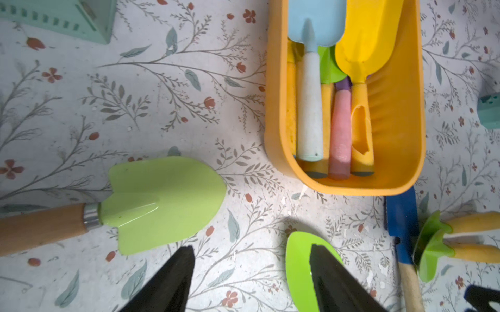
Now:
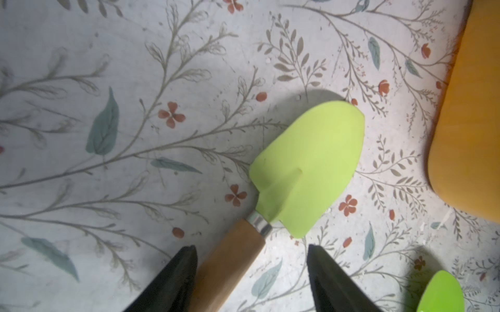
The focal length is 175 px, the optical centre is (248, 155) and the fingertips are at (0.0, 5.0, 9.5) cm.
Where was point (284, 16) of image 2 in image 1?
[101, 74]
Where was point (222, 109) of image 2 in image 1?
[58, 154]
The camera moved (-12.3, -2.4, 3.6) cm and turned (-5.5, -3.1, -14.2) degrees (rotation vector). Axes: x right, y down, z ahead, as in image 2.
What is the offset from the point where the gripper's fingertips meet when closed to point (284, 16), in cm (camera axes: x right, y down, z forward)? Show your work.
In image 1: (101, 74)
Lens distortion: small
Corrected for the turn = (101, 74) rotated by (5.5, 3.1, 14.2) degrees = (135, 23)
Parallax in x = 135 − 284 = -149 px
Pixels from centre = 135 − 248 = -113 px
Depth = (focal length × move right − pixels from centre × move ahead) / parallax = (175 × (-12.3) − (-113) × 3.6) / (-149) = (-2152.5 − (-406.8)) / (-149) = -1745.7 / (-149) = 11.7 cm
Right of the camera ≈ 2.4 cm
Down from the camera ≈ -8.8 cm
Offset = (right, down, depth) − fingertips = (2.4, -8.8, 11.7) − (0.0, 5.0, 9.5) = (2.4, -13.8, 2.2) cm
Would closing now pinch that exact spot? no
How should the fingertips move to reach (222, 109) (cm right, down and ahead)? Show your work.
In image 1: (58, 154)
Lens distortion: small
Corrected for the turn = (58, 154) rotated by (5.5, 3.1, 14.2) degrees = (82, 94)
Parallax in x = 82 − 222 = -140 px
Pixels from centre = 82 − 248 = -166 px
Depth = (focal length × move right − pixels from centre × move ahead) / parallax = (175 × (-12.3) − (-166) × 3.6) / (-140) = (-2152.5 − (-597.6)) / (-140) = -1554.9 / (-140) = 11.1 cm
Right of the camera = (x − centre x) × depth / focal length = (222 − 248) × 11.1 / 175 = -1.6 cm
Down from the camera = (y − centre y) × depth / focal length = (109 − 155) × 11.1 / 175 = -2.9 cm
Offset = (right, down, depth) − fingertips = (-1.6, -2.9, 11.1) − (0.0, 5.0, 9.5) = (-1.6, -7.9, 1.6) cm
Would closing now pinch that exact spot? no
